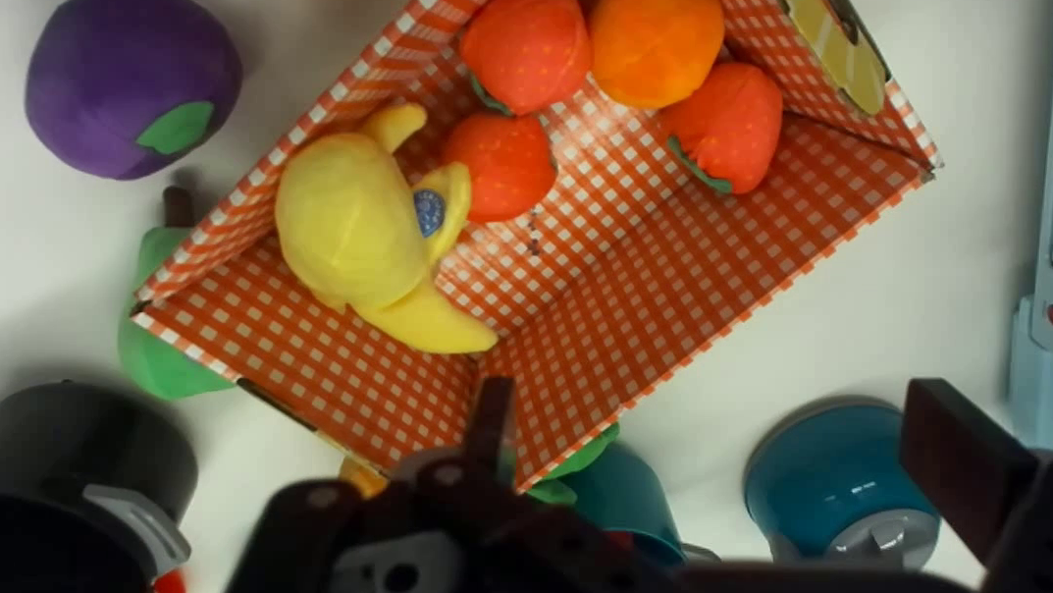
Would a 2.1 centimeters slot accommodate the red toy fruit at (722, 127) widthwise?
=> no
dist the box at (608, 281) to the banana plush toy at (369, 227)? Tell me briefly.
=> roughly 15.2 centimeters
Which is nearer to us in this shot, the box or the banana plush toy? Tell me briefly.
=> The banana plush toy is nearer.
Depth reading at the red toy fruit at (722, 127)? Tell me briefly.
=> Looks like 30.9 centimeters.
